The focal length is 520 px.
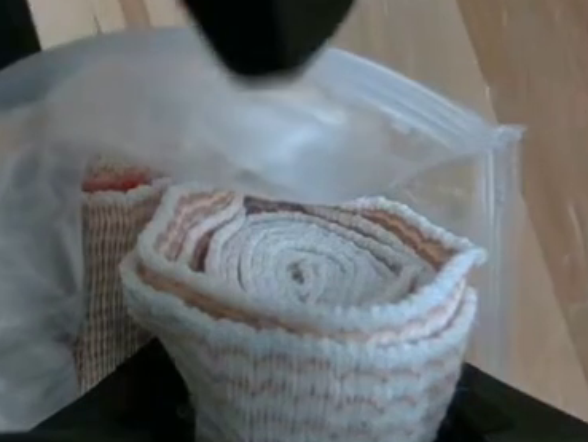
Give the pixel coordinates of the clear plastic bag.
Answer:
[35,252]

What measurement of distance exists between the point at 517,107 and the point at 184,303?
90mm

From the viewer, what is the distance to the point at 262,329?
0.06 meters

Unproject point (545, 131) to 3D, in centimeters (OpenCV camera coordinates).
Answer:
(5.3, -1.9, 11.6)

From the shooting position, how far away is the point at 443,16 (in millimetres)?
122

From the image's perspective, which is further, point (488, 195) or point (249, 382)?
point (488, 195)

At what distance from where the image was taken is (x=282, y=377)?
0.06 m

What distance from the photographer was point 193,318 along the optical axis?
0.197 ft

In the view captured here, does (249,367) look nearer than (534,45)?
Yes

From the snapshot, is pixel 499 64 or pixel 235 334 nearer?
pixel 235 334

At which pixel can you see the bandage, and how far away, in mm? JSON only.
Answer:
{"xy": [306, 347], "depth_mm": 58}

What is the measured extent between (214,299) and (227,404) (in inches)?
0.51

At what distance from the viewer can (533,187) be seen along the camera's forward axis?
11.8 cm

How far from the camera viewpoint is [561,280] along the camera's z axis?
0.383 ft

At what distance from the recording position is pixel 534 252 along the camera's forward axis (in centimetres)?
11.8

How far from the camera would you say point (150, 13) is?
0.15 m

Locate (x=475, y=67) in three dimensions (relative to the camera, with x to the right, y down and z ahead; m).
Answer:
(0.040, -0.034, 0.121)

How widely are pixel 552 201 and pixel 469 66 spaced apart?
0.04m
